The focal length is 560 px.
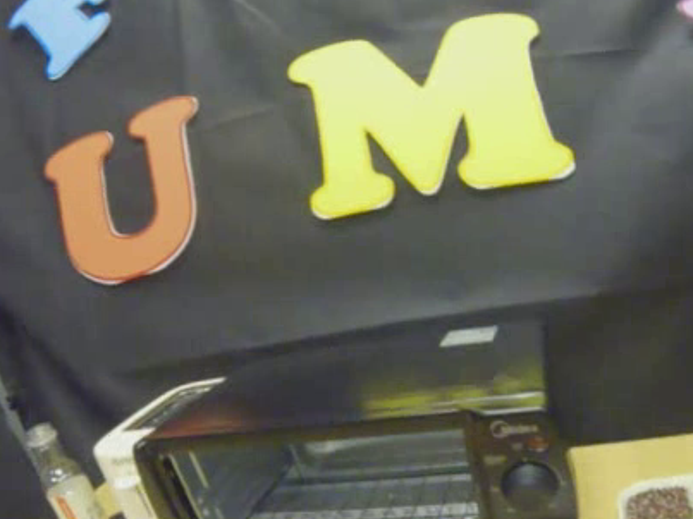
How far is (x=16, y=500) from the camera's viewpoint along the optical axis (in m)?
0.83

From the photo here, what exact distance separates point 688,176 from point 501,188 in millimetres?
244

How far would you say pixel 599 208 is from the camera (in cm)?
64.8

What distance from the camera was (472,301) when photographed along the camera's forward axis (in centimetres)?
70.0

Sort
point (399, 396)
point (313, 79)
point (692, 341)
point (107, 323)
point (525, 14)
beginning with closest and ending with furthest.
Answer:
point (399, 396), point (692, 341), point (525, 14), point (313, 79), point (107, 323)

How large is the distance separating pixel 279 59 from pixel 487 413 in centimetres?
68.8

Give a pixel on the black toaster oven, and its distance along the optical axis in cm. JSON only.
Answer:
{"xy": [370, 488], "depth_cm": 52.1}

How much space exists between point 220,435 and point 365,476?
0.23 metres

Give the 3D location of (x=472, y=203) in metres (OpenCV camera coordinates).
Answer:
(0.157, -0.087, 0.706)

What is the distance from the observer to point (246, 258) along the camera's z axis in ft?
2.62

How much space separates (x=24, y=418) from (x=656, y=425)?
113.8cm

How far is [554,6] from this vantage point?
662 millimetres

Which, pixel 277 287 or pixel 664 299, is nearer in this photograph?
pixel 664 299

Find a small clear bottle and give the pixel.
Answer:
(74, 492)

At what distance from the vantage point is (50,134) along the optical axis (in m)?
0.90

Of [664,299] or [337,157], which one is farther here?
[337,157]

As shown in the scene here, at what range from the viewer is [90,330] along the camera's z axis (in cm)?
88.1

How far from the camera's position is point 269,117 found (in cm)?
79.1

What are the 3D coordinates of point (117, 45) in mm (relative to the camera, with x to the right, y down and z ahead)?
(-422, -471, 857)
